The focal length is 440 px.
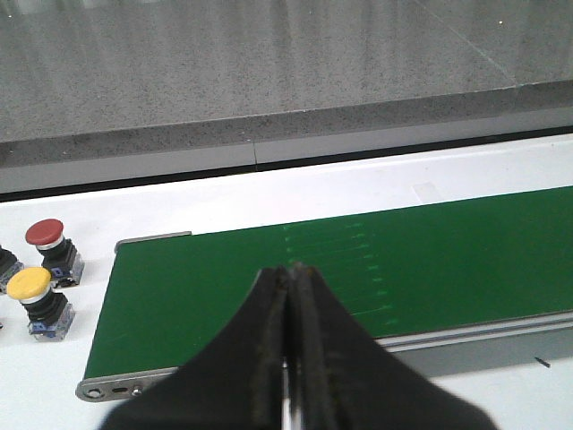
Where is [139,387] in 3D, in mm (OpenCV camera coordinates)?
(-115, 150, 344)

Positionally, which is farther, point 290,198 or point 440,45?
point 440,45

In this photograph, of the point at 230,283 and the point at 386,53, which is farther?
the point at 386,53

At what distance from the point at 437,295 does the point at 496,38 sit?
57.3cm

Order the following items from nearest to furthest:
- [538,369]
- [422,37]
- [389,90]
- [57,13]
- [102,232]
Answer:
1. [538,369]
2. [102,232]
3. [389,90]
4. [422,37]
5. [57,13]

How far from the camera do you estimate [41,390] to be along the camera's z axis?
1.337 feet

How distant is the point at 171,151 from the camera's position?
626mm

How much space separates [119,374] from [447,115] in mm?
526

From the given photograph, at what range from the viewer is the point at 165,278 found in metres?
0.419

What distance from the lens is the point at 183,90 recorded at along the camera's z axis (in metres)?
0.677

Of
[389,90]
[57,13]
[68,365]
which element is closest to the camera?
[68,365]

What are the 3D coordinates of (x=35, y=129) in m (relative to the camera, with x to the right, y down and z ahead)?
(-0.344, -0.090, 0.605)

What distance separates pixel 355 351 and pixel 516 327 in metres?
0.344

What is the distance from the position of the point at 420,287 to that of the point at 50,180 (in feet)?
1.740

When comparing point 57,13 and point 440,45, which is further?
point 57,13

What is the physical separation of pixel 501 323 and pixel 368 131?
1.156ft

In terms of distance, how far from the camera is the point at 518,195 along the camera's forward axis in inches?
18.73

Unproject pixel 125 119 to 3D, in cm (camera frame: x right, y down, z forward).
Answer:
(-22.3, -10.4, 61.0)

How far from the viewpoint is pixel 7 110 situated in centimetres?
65.7

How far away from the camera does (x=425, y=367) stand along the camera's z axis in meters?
0.403

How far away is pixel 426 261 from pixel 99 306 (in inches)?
13.65

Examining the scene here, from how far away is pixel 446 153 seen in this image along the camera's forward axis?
2.203 feet

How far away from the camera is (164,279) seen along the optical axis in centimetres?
41.8
